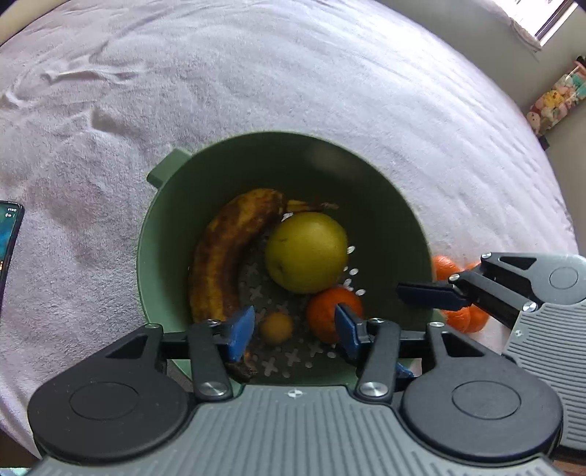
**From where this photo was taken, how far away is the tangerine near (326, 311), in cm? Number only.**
19.7

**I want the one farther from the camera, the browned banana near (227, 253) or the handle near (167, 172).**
browned banana

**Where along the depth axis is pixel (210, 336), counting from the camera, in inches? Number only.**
3.6

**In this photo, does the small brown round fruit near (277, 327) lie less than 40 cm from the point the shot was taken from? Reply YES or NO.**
YES

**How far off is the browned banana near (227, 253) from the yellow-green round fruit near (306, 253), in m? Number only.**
0.057

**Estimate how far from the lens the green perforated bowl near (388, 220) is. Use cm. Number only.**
21.4

